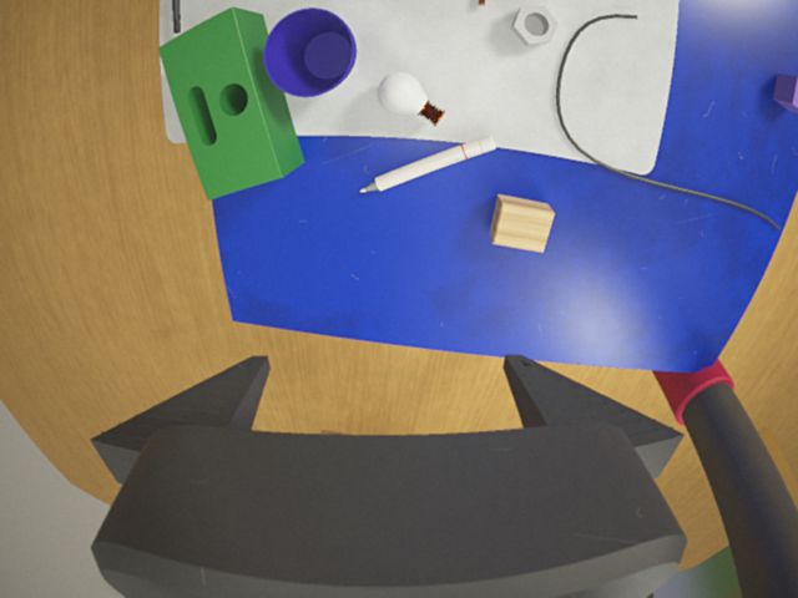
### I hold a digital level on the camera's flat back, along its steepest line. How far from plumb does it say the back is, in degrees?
approx. 56 deg

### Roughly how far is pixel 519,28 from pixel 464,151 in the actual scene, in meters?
approx. 0.093 metres

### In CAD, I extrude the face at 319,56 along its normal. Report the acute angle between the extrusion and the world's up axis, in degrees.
approx. 0 deg

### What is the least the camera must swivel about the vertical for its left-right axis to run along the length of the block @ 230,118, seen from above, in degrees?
approx. 78 deg

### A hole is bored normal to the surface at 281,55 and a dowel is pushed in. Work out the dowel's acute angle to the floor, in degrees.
approx. 12 deg

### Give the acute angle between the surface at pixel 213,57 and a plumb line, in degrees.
approx. 90 deg

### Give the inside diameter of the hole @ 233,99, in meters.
approx. 0.022 metres

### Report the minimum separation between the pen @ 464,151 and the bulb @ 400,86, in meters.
approx. 0.021 metres

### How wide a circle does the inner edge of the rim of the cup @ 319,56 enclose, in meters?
approx. 0.053 metres

